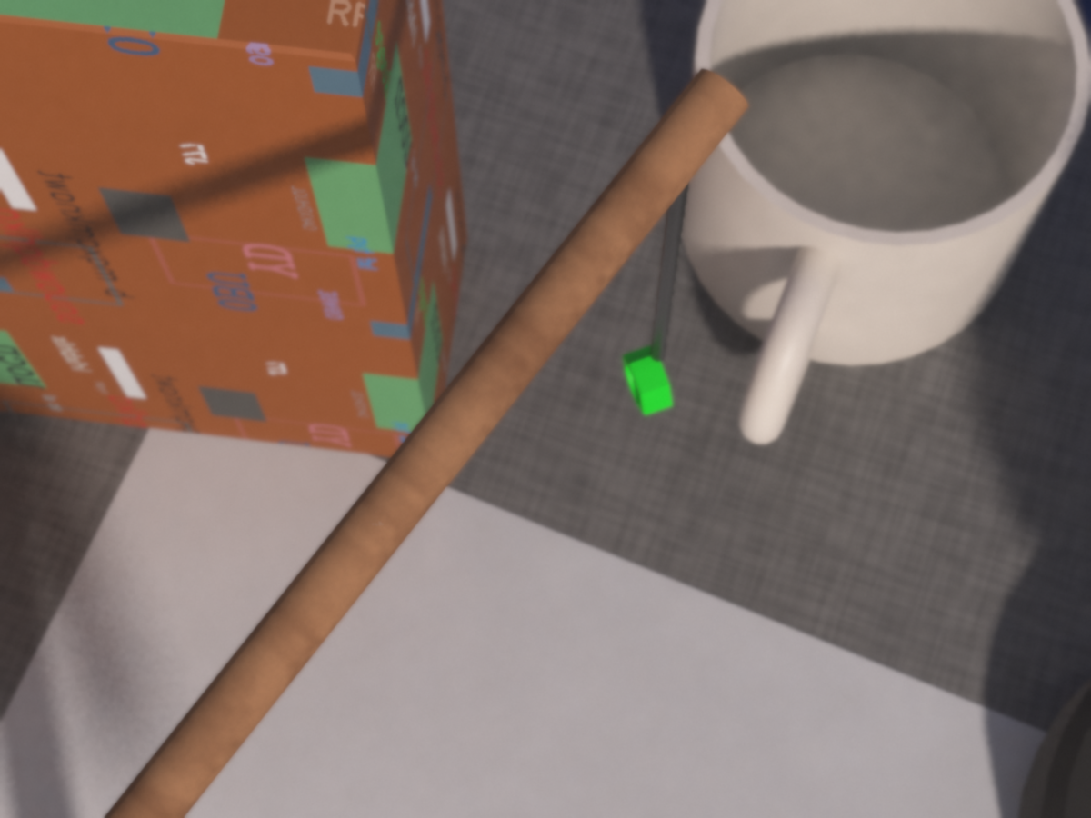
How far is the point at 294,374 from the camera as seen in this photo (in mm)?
463

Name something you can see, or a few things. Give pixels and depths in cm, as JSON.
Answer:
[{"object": "mug", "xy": [878, 160], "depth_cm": 53.4}]

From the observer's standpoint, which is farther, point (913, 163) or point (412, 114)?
point (913, 163)

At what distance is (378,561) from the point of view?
0.884 ft

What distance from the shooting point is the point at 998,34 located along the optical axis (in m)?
0.50

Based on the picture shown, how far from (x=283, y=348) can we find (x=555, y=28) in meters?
0.14

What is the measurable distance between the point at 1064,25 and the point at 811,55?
0.09m

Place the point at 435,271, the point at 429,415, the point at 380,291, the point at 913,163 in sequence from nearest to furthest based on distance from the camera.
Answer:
the point at 429,415
the point at 380,291
the point at 435,271
the point at 913,163

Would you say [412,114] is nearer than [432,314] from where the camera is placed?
Yes

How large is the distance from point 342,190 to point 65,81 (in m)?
0.05

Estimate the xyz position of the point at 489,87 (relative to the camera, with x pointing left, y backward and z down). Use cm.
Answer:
(1.4, -54.5, -8.2)

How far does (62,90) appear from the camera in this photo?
0.34 metres

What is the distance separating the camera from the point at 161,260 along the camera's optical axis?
1.334 feet

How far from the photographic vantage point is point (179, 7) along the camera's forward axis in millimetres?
319

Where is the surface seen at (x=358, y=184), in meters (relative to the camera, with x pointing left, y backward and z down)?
(0.031, -0.360, -0.038)

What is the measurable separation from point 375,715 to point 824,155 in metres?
0.18

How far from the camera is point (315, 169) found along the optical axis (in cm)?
35.7

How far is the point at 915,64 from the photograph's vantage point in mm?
539
